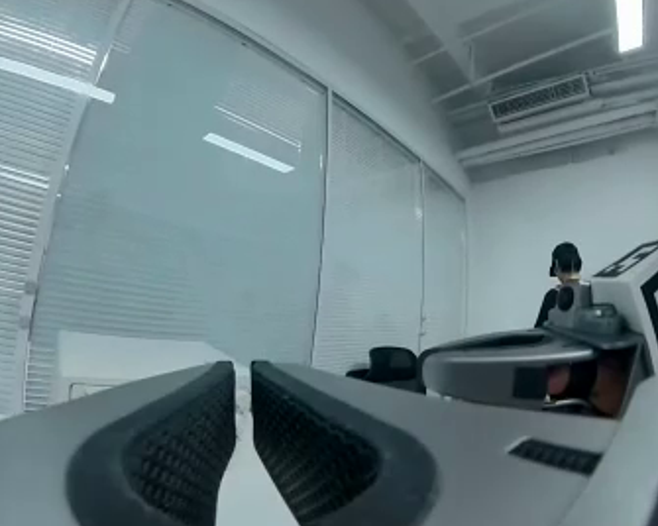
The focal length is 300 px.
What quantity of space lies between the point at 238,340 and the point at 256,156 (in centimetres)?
68.6

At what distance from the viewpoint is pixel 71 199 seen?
569mm

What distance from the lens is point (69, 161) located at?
0.56 m

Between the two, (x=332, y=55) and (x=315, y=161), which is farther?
(x=332, y=55)

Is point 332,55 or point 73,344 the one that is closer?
point 73,344

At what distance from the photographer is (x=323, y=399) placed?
86mm

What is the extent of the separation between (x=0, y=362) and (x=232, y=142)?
1.00m

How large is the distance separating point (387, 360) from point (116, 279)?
4.090ft

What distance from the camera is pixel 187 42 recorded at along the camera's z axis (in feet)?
2.68

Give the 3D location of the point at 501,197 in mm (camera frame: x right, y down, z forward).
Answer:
(1764, -604, 2925)

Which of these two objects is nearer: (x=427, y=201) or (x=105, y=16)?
(x=105, y=16)

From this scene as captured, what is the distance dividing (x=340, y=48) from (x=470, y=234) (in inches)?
85.78

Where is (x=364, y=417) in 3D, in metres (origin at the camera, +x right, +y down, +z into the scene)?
(0.011, 0.040, 0.077)

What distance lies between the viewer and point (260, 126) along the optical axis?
3.493ft

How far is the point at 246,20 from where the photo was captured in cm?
101.8

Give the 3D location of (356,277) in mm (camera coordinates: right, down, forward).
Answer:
(135, 72, 1492)

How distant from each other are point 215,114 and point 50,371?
97.9 centimetres

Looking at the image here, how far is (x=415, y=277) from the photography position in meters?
1.99

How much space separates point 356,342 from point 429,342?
883mm

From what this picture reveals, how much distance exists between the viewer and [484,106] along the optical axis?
104.97 inches

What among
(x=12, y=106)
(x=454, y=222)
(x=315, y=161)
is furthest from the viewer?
(x=454, y=222)

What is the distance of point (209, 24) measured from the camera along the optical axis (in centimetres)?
88.2

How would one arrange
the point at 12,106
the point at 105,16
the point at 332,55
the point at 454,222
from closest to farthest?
the point at 12,106 < the point at 105,16 < the point at 332,55 < the point at 454,222
